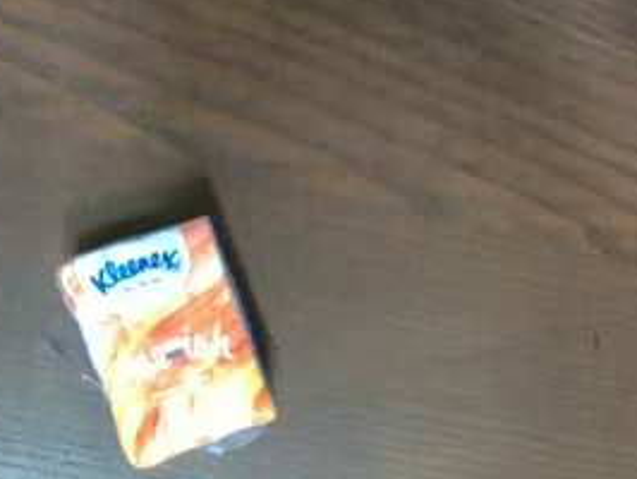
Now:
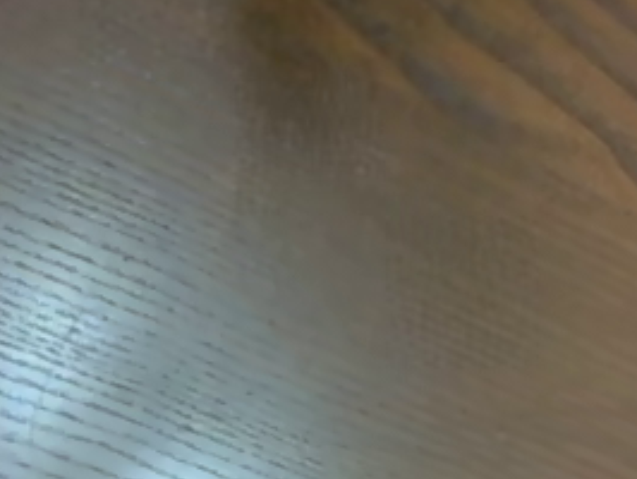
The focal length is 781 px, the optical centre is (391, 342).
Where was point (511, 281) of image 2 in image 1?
[301, 279]
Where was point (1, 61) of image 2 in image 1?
out of view
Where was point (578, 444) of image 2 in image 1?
[402, 401]
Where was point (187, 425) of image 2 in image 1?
[68, 459]
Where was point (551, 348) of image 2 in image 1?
[352, 325]
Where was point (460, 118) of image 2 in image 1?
[222, 165]
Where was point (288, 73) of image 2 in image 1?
[81, 162]
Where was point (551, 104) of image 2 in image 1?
[288, 140]
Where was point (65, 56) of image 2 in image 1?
out of view
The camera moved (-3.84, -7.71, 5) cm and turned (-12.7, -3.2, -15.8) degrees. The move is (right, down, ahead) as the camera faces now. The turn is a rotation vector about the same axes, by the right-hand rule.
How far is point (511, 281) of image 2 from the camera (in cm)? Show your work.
In image 1: (301, 279)
Lens distortion: small
With the camera's turn undone = (301, 279) rotated by (12.7, 3.2, 15.8) degrees = (387, 84)
Parallax in y = 84 - 281 = -197 px
Pixels from centre = 84 - 342 = -258 px
Depth = (focal length · move down - pixels from centre · move ahead) / parallax = (781 · (-7.71) - (-258) · 5) / (-197) = (-6021.51 - (-1290)) / (-197) = -4731.51 / (-197) = 24.0 cm
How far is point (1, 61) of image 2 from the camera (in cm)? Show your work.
In image 1: out of view, so can't triangulate
Estimated depth ≈ 19.7 cm
